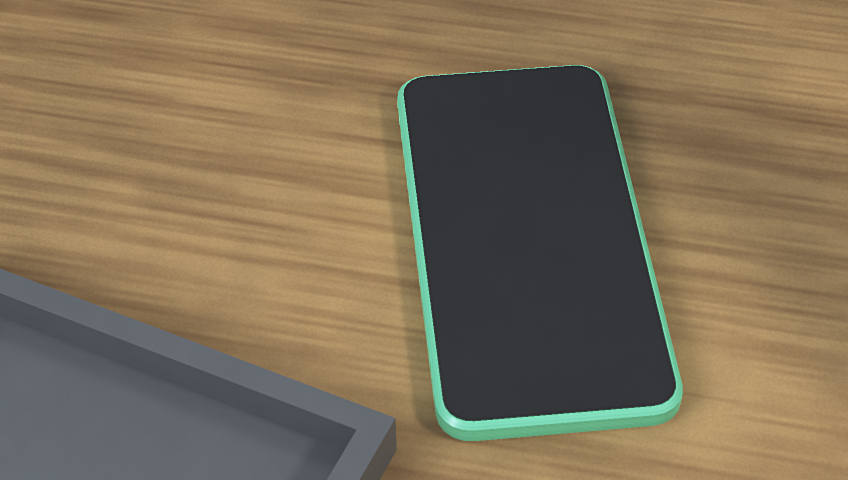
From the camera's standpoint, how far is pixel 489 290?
1.558 feet

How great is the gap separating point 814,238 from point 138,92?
0.734 feet

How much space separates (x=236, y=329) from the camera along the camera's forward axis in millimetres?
477

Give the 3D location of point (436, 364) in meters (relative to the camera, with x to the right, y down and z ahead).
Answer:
(0.003, 0.035, 0.457)

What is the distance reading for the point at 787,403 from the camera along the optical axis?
457mm

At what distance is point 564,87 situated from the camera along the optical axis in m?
0.532

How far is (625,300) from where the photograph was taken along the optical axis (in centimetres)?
47.2

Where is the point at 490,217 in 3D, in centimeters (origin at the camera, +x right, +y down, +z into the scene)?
(2.0, -0.7, 49.4)

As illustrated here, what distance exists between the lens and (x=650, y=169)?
0.518 metres

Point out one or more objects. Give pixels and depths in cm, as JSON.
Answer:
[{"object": "phone", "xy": [532, 257], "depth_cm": 48.3}]

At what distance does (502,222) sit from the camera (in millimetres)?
492

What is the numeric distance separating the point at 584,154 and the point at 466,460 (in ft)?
0.379

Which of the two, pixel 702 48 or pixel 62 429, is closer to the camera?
pixel 62 429

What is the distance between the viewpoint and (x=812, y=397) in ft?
1.504

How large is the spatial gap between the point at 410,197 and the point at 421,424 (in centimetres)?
8.0

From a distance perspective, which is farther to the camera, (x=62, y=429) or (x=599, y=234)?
(x=599, y=234)

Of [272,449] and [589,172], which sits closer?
[272,449]

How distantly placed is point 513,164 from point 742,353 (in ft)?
0.306
